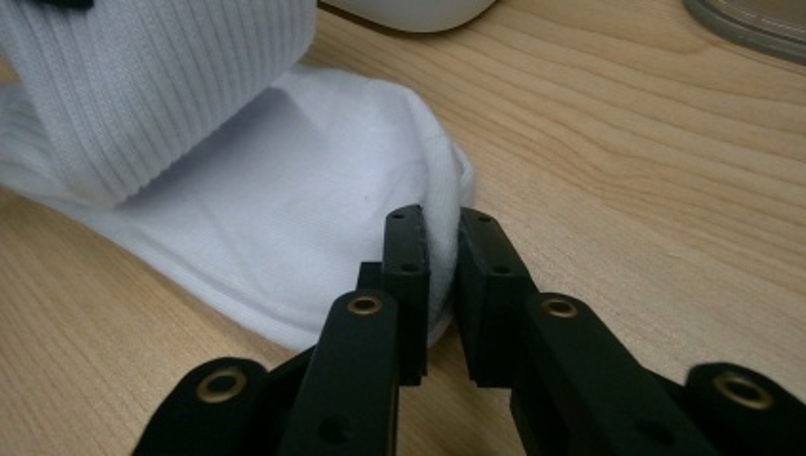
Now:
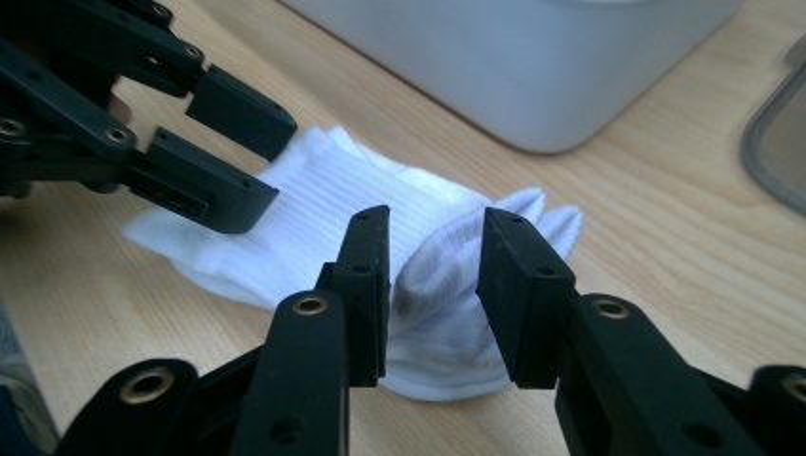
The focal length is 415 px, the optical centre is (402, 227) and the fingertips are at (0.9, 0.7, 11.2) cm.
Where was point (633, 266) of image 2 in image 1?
[552, 146]
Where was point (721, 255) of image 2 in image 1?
[662, 115]
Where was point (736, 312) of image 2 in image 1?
[684, 179]
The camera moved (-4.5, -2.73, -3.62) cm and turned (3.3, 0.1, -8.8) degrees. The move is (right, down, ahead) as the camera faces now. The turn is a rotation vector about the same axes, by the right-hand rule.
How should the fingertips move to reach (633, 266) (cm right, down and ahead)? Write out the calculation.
In image 1: (552, 146)
Lens distortion: small
Without the rotation = (552, 146) rotated by (-3.3, -0.1, 8.8) degrees = (559, 194)
Disparity in x = 559 − 633 = -74 px
Pixels from centre = 559 − 402 = 157 px
Depth = (focal length × move right − pixels from centre × move ahead) ÷ disparity = (415 × (-4.5) − 157 × (-3.62)) ÷ (-74) = (-1867.5 − (-568.34)) ÷ (-74) = -1299.16 ÷ (-74) = 17.6 cm
Right of the camera = (x − centre x) × depth ÷ focal length = (633 − 402) × 17.6 ÷ 415 = 9.8 cm
Down from the camera = (y − centre y) × depth ÷ focal length = (266 − 227) × 17.6 ÷ 415 = 1.7 cm
From the fingertips = (right, down, depth) − fingertips = (9.8, 1.7, 17.6) − (0.9, 0.7, 11.2) = (8.9, 1.0, 6.4) cm
Between the fingers? no
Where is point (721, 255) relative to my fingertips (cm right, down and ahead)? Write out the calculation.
In image 1: (662, 115)
Lens distortion: small
Without the rotation = (662, 115) rotated by (-3.3, -0.1, 8.8) degrees = (670, 181)
Disparity in y = 181 − 255 = -74 px
Pixels from centre = 181 − 227 = -46 px
Depth = (focal length × move down − pixels from centre × move ahead) ÷ disparity = (415 × (-2.73) − (-46) × (-3.62)) ÷ (-74) = (-1132.95 − 166.52) ÷ (-74) = -1299.47 ÷ (-74) = 17.6 cm
Right of the camera ≈ 13.7 cm
Down from the camera ≈ 1.2 cm
From the fingertips = (right, down, depth) − fingertips = (13.7, 1.2, 17.6) − (0.9, 0.7, 11.2) = (12.8, 0.5, 6.4) cm
Between the fingers? no
